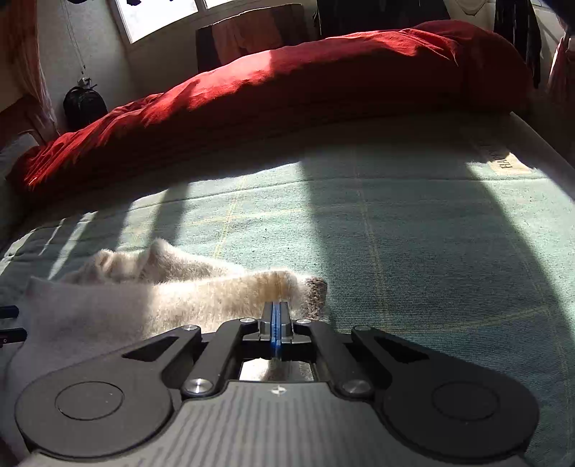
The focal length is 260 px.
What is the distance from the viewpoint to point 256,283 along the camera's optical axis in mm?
182

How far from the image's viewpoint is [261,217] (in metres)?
0.305

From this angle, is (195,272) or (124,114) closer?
(195,272)

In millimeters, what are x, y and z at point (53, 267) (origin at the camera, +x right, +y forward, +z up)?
(-439, 388, -39)

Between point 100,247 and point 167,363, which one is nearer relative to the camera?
point 167,363

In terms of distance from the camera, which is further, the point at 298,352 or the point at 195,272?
the point at 195,272

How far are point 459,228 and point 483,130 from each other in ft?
1.003

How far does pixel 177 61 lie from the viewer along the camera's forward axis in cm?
169.0

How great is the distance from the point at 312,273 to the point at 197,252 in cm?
13.8

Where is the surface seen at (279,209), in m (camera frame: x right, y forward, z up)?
(0.002, 0.306, 0.044)

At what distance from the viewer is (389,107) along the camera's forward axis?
16.84 inches

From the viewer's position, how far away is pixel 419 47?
1.159 ft

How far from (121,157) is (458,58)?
30.41 inches

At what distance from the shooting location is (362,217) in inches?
10.41

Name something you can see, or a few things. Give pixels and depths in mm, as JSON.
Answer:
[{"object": "bed cover", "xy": [413, 233], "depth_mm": 233}]

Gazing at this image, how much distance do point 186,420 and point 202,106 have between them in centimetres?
53.7

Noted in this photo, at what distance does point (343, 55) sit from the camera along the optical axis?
0.397 meters

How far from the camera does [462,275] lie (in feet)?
0.617
